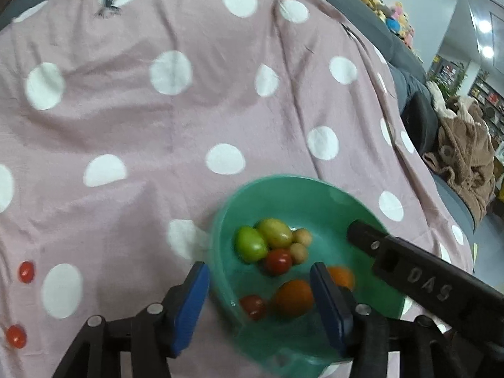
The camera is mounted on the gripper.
Input: In the image, should the red tomato @ (x=278, y=260) move up or down to reach the pink dotted cloth @ (x=129, y=103)?
Output: up
Input: If the pink dotted cloth @ (x=129, y=103) were picked up and set down at the green bowl @ (x=301, y=209), which way would it have moved across the image: left or right?
Output: right
Input: Assess: is the red tomato @ (x=278, y=260) narrow enough for a finger spread of 2 inches? (yes/no)
Output: Yes
Input: Horizontal direction for moving the red tomato @ (x=278, y=260) to the pink dotted cloth @ (x=129, y=103)? (left/right)
Output: left
Input: On the screen, to get to the pink dotted cloth @ (x=129, y=103), which vertical direction does the green bowl @ (x=301, y=209) need to take?
Output: up
